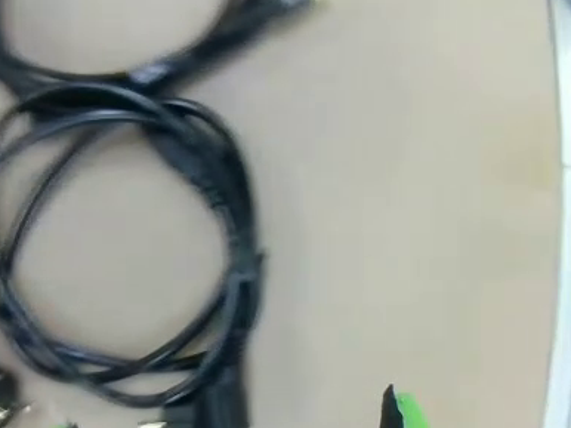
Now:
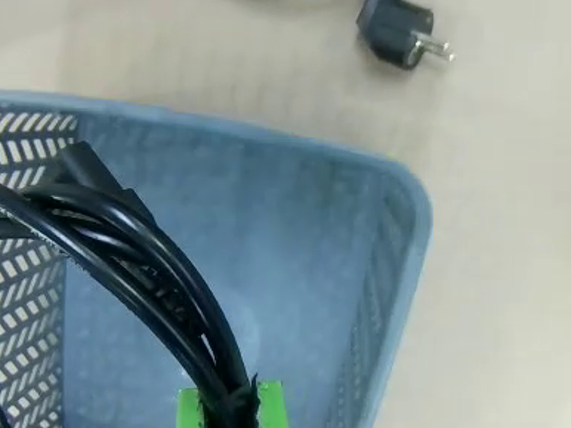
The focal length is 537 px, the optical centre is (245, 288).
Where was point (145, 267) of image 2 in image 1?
moved
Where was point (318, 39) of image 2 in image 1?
out of view
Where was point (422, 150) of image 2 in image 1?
out of view
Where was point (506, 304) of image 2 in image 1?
out of view
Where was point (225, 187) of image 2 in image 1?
out of view
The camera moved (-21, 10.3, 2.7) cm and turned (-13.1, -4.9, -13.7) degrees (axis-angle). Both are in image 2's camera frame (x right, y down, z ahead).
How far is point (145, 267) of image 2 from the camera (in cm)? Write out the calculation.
Match in image 1: it moved, so can't triangulate
Estimated depth ≈ 13.3 cm
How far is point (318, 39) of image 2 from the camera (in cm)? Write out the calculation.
Match in image 1: out of view, so can't triangulate
Estimated depth ≈ 28.6 cm
